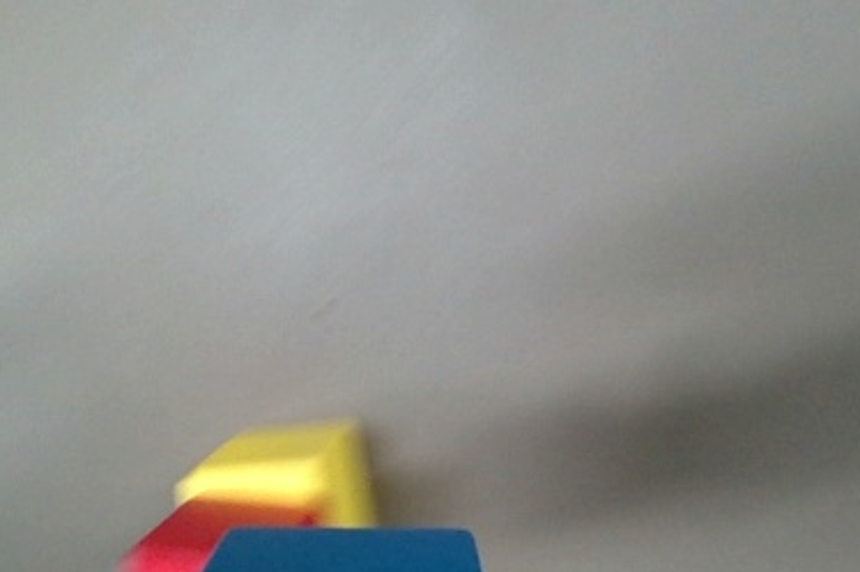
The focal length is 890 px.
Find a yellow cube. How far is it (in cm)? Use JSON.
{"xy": [302, 462], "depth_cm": 30.4}
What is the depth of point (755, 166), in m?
0.301
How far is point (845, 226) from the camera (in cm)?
29.8
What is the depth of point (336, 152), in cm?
33.1
